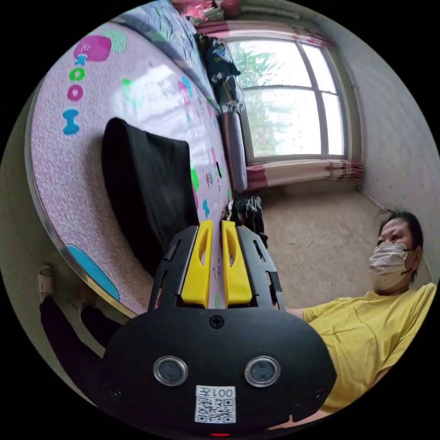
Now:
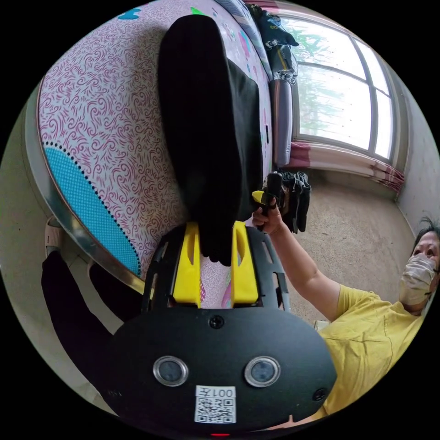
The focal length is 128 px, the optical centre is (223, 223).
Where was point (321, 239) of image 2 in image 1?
[289, 250]
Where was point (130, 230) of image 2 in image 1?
[111, 276]
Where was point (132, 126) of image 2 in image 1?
[101, 227]
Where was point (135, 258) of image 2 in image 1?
[115, 290]
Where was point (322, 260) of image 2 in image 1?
[294, 268]
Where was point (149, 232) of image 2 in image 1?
[120, 277]
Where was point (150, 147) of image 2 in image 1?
[112, 234]
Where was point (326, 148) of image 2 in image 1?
[279, 165]
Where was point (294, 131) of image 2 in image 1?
[249, 157]
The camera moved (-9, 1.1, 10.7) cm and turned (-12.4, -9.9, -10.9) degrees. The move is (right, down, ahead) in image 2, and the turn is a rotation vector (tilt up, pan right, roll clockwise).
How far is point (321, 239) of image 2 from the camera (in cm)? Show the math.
Match in image 1: (289, 250)
Lens distortion: too large to triangulate
Estimated depth ≈ 101.6 cm
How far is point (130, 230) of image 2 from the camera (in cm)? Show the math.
Match in image 1: (111, 276)
Lens distortion: too large to triangulate
Estimated depth ≈ 9.1 cm
